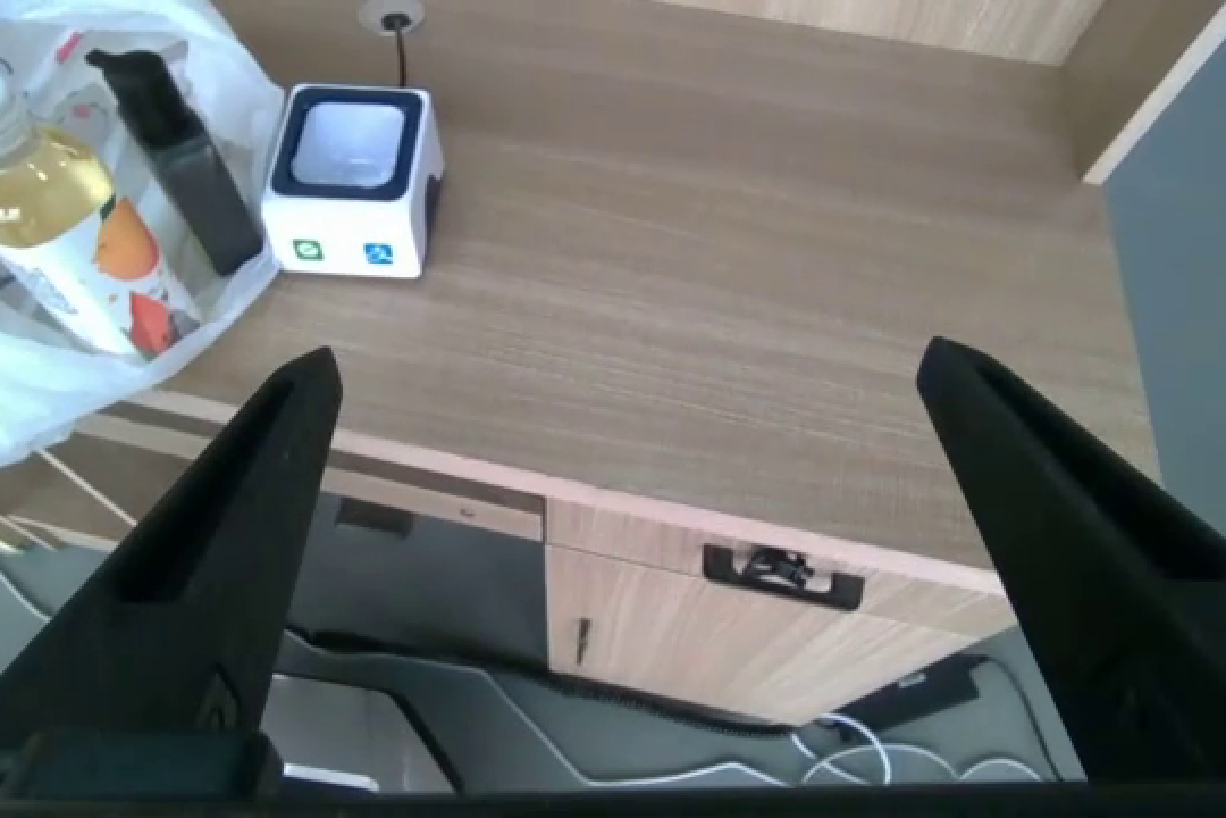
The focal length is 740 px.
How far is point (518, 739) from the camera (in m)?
1.009
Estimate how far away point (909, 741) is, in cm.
106.5
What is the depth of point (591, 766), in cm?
100.4
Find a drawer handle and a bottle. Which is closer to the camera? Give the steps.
Drawer handle: at (775, 576), depth ≈ 49.7 cm
Bottle: at (28, 182), depth ≈ 33.0 cm
Depths: 33.0 < 49.7
Closer: bottle
